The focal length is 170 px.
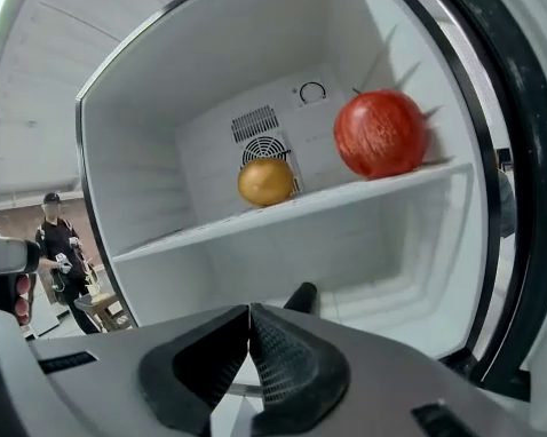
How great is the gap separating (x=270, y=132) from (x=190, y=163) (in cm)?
17.4

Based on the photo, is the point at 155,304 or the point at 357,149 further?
the point at 155,304

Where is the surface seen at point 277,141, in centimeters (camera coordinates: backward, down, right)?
(-29.4, -13.7, 0.9)

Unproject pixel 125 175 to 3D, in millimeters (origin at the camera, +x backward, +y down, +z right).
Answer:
(-192, -63, -210)

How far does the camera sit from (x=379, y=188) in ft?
0.334

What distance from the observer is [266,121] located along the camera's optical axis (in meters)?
0.294

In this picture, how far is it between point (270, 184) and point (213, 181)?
0.626 feet

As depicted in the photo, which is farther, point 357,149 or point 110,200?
point 110,200

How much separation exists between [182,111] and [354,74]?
0.968ft

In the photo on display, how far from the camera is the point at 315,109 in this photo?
27.6cm

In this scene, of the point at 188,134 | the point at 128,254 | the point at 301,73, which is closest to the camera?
the point at 128,254

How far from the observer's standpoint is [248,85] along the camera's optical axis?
0.267 metres

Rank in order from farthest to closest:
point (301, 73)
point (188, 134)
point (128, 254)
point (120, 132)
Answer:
point (188, 134) > point (301, 73) > point (120, 132) > point (128, 254)

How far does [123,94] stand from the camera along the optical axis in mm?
164

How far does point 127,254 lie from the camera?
14.9 cm

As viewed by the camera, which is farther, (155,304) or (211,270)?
(211,270)

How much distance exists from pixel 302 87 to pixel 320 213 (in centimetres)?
23.1

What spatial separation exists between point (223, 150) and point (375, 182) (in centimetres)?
28.0

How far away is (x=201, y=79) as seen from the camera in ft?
0.701

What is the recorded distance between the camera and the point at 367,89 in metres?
0.185

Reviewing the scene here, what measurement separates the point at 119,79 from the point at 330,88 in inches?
13.01

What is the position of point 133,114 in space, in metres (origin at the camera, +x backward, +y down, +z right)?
(-0.209, -0.177, -0.229)

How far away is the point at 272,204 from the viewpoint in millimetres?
187
